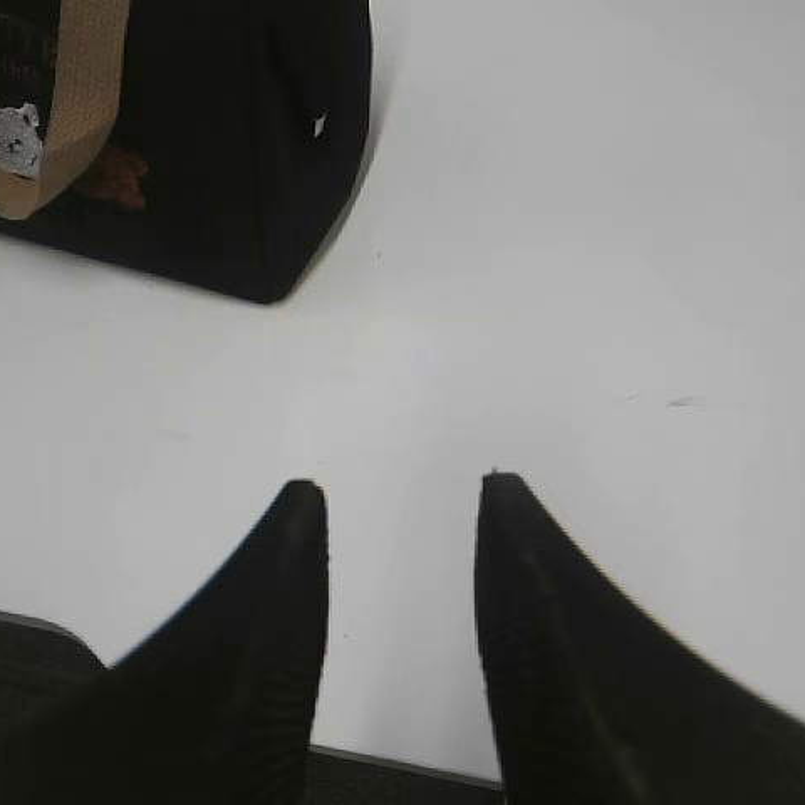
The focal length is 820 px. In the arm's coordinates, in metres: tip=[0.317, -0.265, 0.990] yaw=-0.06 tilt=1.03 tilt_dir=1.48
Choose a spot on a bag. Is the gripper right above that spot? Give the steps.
Bag: pixel (195, 136)
Spot straight below the gripper: (365, 778)
Error right in the picture ≈ -0.077 m
Error up in the picture ≈ 0.229 m
Picture right, in the arm's axes = (cos(yaw), sin(yaw)) = (cos(-0.06), sin(-0.06)) = (0.998, -0.060)
Picture up, in the arm's axes = (-sin(yaw), cos(yaw)) = (0.060, 0.998)
Move = error right × picture right + error up × picture up = -0.077 × (0.998, -0.060) + 0.229 × (0.060, 0.998) = (-0.063, 0.233) m
Target = tip + move = (0.317, -0.265) + (-0.063, 0.233) = (0.254, -0.032) m
Distance to move = √((-0.063)² + 0.233²) = 0.241 m
Lined up (within 0.02 m)? 0.241 ≥ 0.02, so no
